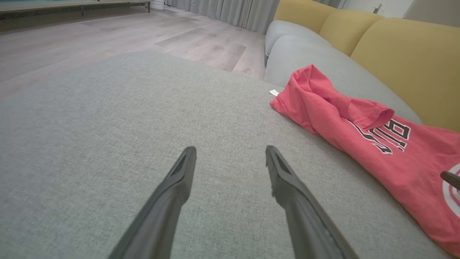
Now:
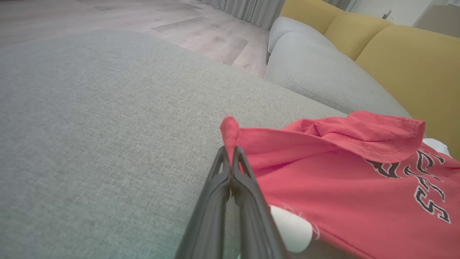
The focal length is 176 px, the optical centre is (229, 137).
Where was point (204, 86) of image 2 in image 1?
[217, 91]
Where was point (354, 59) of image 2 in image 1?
[349, 54]
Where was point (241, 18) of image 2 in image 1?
[237, 25]
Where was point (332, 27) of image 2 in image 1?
[325, 25]
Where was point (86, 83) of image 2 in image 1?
[134, 95]
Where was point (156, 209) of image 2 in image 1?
[201, 170]
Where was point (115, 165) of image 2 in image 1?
[170, 146]
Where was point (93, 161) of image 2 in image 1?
[155, 145]
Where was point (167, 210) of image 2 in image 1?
[208, 171]
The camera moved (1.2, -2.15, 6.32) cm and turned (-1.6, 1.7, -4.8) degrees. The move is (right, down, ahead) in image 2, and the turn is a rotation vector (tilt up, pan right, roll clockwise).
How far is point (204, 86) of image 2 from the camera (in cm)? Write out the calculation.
Same point in image 1: (217, 91)
Lens distortion: small
Corrected for the turn = (217, 91) rotated by (1.6, -1.7, 4.8) degrees = (216, 85)
Disparity in x = 216 - 204 = 12 px
Pixels from centre = 216 - 229 = -13 px
Depth = (focal length × move right - pixels from centre × move ahead) / disparity = (176 × 1.2 - (-13) × 6.32) / 12 = (211.2 - (-82.16)) / 12 = 293.36 / 12 = 24.4 cm
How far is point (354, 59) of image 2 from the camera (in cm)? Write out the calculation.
Same point in image 1: (349, 54)
Lens distortion: small
Corrected for the turn = (349, 54) rotated by (1.6, -1.7, 4.8) degrees = (350, 60)
Disparity in x = 350 - 354 = -4 px, too small to triangulate
Depth by eye ≈ 136.5 cm
